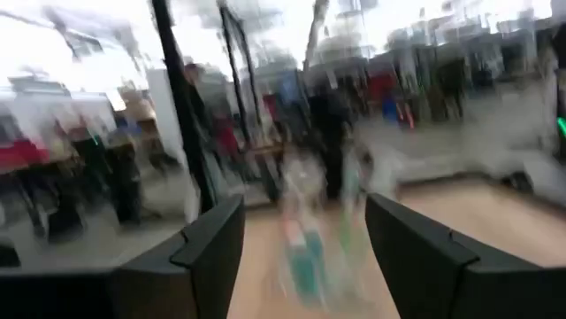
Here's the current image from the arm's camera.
depth from camera for the surface at column 115, row 70
4348 mm
Checking: how far is the surface at column 222, row 289 from my camera right now?
79 mm
How far does the camera sit from the surface at column 514, row 251?
435 mm
Which is the more distant of the surface at column 352, row 293 and the surface at column 405, row 123?
the surface at column 405, row 123
How far is the surface at column 158, row 24 from me, looking through this camera?
713 mm
camera to the surface at column 408, row 94 distance pls
5073 mm
